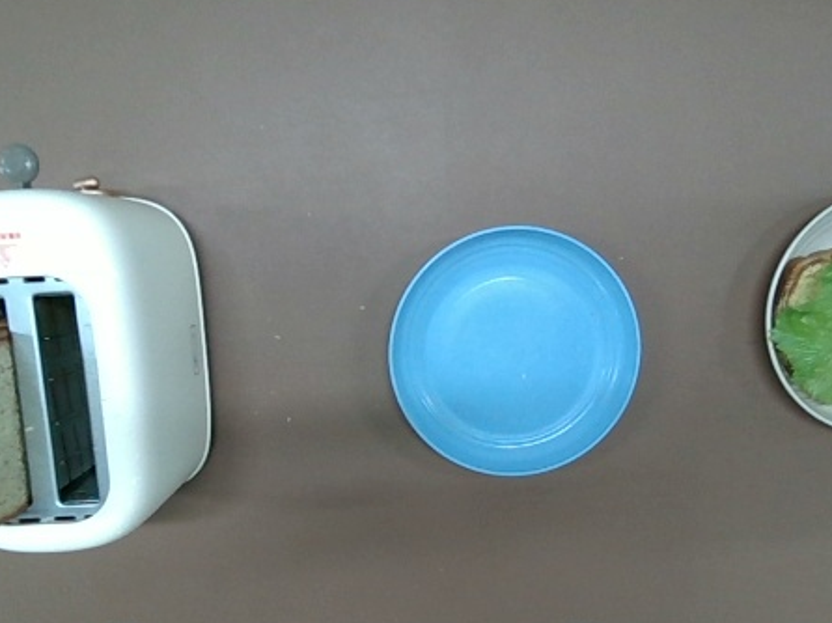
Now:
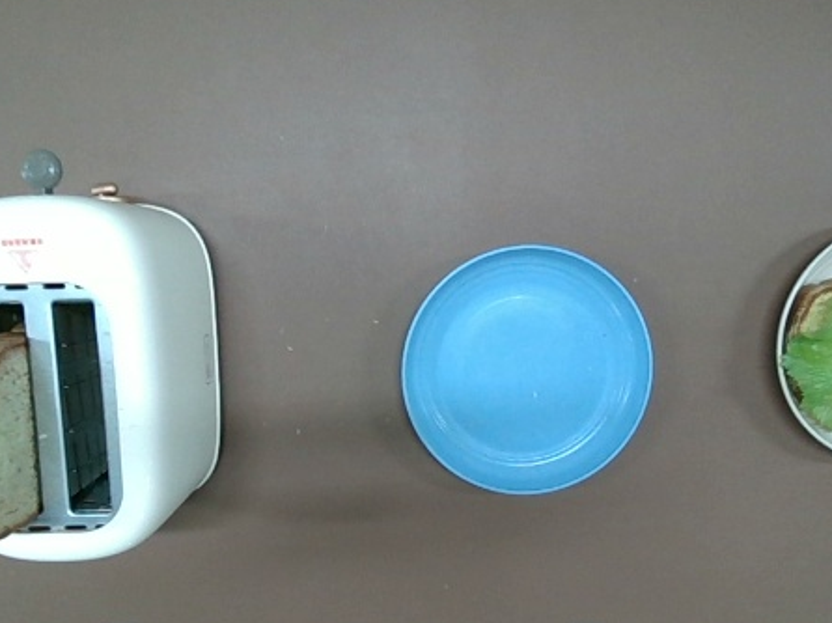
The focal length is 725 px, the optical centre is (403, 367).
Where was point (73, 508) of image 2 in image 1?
[62, 499]
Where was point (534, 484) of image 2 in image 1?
[525, 465]
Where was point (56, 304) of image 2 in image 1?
[38, 298]
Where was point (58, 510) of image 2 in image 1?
[47, 501]
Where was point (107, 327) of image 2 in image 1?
[88, 319]
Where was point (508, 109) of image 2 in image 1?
[488, 90]
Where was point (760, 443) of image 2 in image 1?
[752, 418]
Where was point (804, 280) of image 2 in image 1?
[792, 253]
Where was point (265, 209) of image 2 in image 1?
[248, 199]
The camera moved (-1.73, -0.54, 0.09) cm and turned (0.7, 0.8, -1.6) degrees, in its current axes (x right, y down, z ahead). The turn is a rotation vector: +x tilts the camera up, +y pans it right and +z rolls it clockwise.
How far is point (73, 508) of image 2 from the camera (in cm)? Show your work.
Match in image 1: (62, 499)
Lens distortion: small
Corrected for the turn = (62, 499) rotated by (-0.7, -0.8, 1.6) degrees = (45, 499)
Disparity in x = 45 - 73 = -28 px
Pixels from centre = 45 - 403 = -358 px
Depth = (focal length × move right - pixels from centre × move ahead) / disparity = (725 × (-1.73) - (-358) × 0.09) / (-28) = (-1254.25 - (-32.22)) / (-28) = -1222.03 / (-28) = 43.6 cm
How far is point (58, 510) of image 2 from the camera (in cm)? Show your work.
Match in image 1: (47, 501)
Lens distortion: small
Corrected for the turn = (47, 501) rotated by (-0.7, -0.8, 1.6) degrees = (30, 501)
Disparity in x = 30 - 58 = -28 px
Pixels from centre = 30 - 403 = -373 px
Depth = (focal length × move right - pixels from centre × move ahead) / disparity = (725 × (-1.73) - (-373) × 0.09) / (-28) = (-1254.25 - (-33.57)) / (-28) = -1220.68 / (-28) = 43.6 cm
